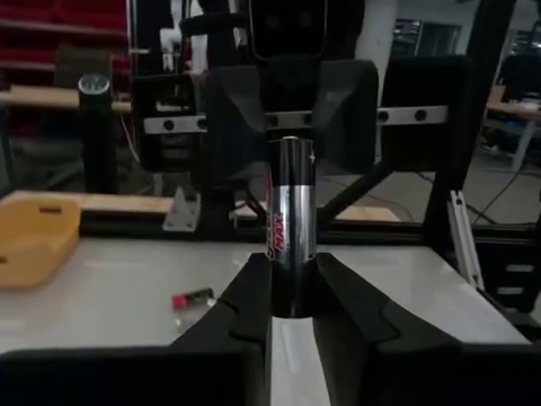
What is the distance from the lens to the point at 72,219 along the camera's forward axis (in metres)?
0.521

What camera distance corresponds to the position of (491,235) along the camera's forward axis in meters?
0.647

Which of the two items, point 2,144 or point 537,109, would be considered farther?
point 537,109

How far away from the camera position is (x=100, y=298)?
0.418 meters

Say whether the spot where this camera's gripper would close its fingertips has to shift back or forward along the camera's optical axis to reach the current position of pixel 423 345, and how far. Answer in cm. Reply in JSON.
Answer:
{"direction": "back", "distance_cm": 5.3}

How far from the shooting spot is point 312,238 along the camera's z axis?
99 mm

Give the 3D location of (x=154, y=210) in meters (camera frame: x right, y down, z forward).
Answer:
(-0.205, 0.013, 0.642)

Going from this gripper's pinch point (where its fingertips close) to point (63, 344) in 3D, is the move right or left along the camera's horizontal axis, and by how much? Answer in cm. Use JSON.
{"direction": "left", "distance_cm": 20.9}

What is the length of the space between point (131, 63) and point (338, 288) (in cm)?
370.6

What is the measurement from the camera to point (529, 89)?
4890 mm

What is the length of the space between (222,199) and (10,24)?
3680 millimetres

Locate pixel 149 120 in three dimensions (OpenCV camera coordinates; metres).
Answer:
(-0.071, -0.048, 0.211)

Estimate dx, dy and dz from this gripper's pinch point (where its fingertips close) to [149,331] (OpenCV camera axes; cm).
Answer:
(-13.4, 11.4, 26.7)

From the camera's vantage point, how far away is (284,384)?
329 millimetres

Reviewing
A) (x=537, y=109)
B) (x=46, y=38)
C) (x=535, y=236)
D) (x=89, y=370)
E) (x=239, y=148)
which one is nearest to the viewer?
(x=89, y=370)

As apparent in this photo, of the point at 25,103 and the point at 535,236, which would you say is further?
the point at 25,103

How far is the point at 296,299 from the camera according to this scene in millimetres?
96

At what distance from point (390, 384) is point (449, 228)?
1.950ft

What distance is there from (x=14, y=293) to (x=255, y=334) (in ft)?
1.522

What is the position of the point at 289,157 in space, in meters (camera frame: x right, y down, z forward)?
(0.005, -0.012, 0.096)

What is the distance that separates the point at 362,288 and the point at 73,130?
3.402m

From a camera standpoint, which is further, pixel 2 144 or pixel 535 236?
pixel 2 144

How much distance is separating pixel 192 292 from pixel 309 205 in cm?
37.6

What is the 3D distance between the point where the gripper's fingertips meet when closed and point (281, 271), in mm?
14

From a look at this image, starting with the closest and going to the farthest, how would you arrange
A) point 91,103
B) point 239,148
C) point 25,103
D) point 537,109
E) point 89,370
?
point 89,370
point 239,148
point 91,103
point 25,103
point 537,109

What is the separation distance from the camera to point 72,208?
530mm

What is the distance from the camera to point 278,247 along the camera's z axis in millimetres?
97
